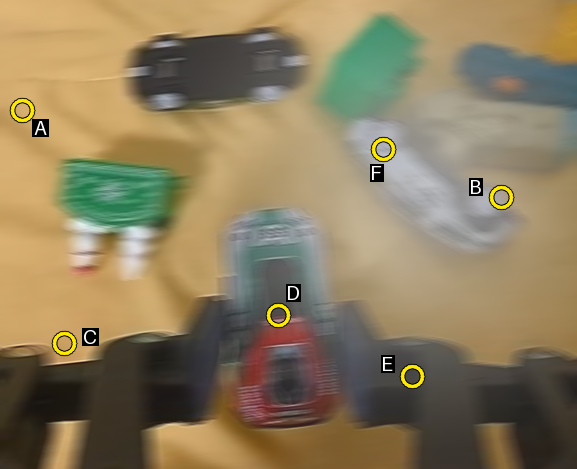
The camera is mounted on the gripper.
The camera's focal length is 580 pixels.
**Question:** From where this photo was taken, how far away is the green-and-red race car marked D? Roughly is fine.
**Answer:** Close to 5 in.

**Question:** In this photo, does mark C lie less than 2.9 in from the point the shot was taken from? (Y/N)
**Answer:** N

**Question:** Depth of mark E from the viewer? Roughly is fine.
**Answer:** Estimated at 4 in.

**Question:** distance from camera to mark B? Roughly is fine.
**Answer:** It's about 7 in away.

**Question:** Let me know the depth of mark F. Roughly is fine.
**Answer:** 7 in from the camera.

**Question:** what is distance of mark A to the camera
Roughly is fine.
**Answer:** Mark A sits about 8 in away.

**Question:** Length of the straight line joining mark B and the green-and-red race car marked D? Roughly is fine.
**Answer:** Roughly 3 in in a straight line.

